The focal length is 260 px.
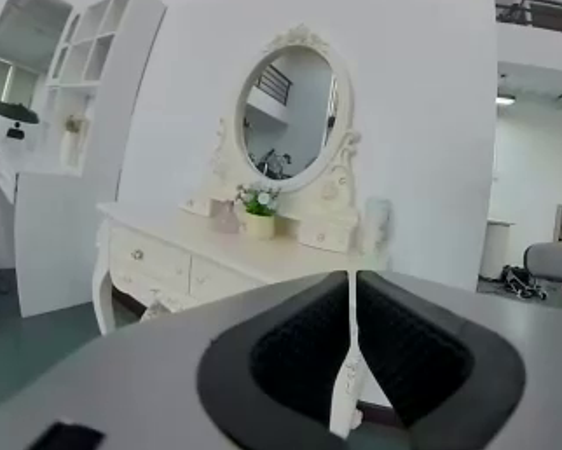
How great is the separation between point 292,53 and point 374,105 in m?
0.445

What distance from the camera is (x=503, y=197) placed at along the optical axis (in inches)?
101.77

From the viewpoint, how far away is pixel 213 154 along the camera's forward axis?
1150mm

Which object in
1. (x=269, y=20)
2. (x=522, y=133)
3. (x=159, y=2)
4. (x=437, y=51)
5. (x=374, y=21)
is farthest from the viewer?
(x=522, y=133)

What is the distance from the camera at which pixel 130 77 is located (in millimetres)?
1371

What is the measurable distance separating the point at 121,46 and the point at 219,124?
84.2 centimetres

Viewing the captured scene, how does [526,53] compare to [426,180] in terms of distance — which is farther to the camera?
[526,53]

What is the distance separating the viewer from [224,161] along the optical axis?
1127 mm

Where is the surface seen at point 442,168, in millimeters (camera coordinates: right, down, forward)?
(550, -173, 779)

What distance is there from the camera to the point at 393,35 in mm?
771

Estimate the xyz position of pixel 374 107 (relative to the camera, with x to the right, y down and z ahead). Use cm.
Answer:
(33.4, -42.7, 85.5)

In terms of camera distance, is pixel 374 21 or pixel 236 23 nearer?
pixel 374 21

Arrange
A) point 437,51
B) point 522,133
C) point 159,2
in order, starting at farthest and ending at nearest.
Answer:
point 522,133
point 159,2
point 437,51

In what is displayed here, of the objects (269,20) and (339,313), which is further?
(269,20)

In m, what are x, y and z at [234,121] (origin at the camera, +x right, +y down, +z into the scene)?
(-0.211, -0.428, 1.082)

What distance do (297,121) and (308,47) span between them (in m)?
0.311

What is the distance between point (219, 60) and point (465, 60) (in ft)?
3.750

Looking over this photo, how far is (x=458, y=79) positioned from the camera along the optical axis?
2.282 feet

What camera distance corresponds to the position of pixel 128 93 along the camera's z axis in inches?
55.21

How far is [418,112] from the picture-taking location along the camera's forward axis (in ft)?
2.578

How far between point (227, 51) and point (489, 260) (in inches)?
135.90

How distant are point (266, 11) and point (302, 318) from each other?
1397 millimetres

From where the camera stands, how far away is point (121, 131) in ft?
4.786
